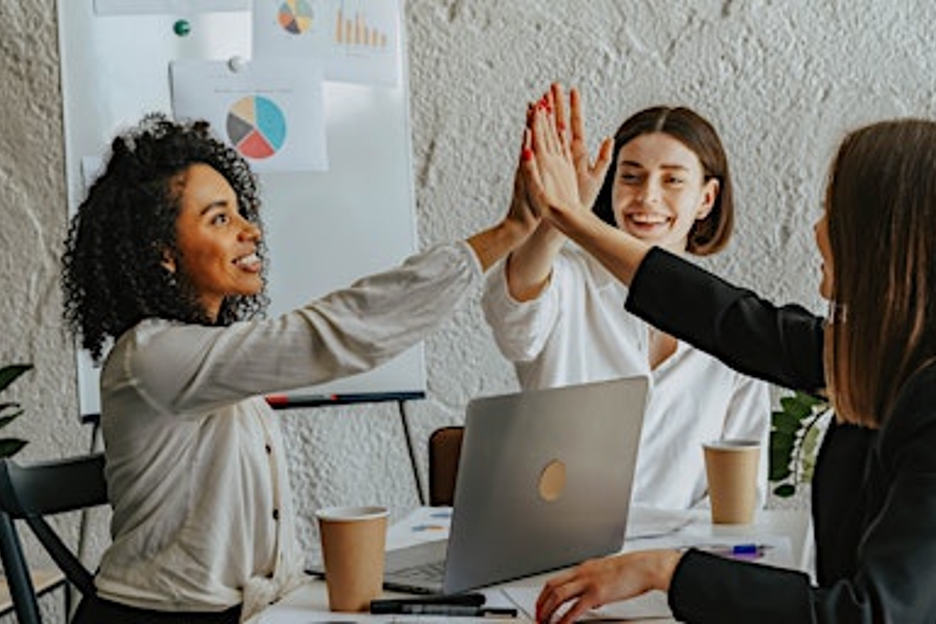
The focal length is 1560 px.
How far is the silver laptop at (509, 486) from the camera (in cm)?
168.7
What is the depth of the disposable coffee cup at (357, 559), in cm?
153.3
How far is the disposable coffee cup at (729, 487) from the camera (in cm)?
198.0
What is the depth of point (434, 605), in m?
1.54
